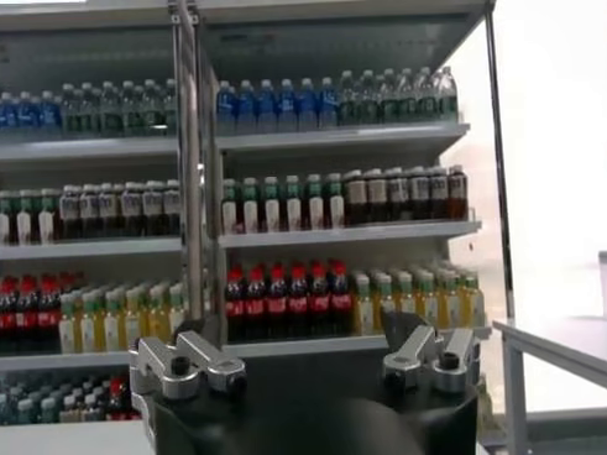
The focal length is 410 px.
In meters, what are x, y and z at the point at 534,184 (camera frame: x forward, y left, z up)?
(1.960, -1.089, 0.201)

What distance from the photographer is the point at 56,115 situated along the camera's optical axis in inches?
54.62

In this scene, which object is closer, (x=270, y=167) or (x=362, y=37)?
(x=362, y=37)

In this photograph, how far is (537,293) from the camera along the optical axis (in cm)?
194.2

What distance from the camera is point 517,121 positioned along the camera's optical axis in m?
1.964

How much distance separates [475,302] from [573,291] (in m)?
0.914

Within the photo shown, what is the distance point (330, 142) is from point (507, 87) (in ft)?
3.601

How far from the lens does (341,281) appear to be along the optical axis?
1.365 metres

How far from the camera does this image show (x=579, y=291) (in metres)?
1.959

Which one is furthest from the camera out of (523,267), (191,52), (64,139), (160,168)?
(523,267)

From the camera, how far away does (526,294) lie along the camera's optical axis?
76.25 inches

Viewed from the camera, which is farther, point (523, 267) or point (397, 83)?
point (523, 267)

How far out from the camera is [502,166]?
1.288 meters

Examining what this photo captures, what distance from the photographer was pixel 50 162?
1462 mm

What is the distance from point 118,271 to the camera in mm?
1625

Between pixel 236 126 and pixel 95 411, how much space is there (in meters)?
1.050

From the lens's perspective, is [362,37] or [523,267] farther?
[523,267]

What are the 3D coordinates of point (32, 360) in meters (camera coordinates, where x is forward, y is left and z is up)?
(1.266, 0.864, -0.423)

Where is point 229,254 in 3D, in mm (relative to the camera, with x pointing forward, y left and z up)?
(1586, 290, -103)

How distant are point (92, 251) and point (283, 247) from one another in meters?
0.692

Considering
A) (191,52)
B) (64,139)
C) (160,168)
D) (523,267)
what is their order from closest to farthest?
(191,52) < (64,139) < (160,168) < (523,267)

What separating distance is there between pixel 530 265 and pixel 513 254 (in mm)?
103

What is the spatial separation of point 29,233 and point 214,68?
917 millimetres
